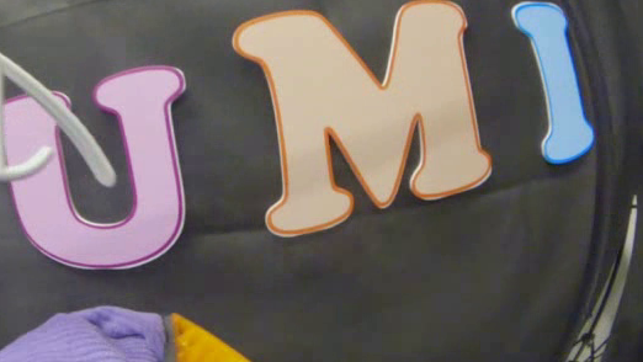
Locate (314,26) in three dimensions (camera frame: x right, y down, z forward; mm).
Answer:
(5, -211, 457)

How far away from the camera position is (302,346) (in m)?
0.52

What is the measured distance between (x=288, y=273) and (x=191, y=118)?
0.847ft

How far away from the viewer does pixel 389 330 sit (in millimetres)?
546

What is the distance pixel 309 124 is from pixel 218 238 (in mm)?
195

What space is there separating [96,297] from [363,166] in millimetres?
406

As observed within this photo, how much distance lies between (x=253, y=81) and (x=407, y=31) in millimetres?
231

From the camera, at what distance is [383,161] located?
508 millimetres

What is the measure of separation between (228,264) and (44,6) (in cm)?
49.0

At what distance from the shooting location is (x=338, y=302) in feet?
1.72

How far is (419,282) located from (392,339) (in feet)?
0.33

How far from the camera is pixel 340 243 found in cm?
51.6

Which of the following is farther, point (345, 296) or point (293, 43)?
point (345, 296)

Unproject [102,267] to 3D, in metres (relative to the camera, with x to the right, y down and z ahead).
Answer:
(-0.279, 0.139, 0.453)

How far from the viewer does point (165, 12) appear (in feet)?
1.44

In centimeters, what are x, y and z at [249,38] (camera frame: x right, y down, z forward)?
(-7.6, -19.2, 44.0)

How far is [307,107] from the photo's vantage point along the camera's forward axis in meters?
0.47

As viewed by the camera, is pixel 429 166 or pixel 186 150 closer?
pixel 186 150

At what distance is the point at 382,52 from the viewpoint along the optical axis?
494 mm

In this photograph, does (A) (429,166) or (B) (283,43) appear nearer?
(B) (283,43)

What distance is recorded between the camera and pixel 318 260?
51.2cm
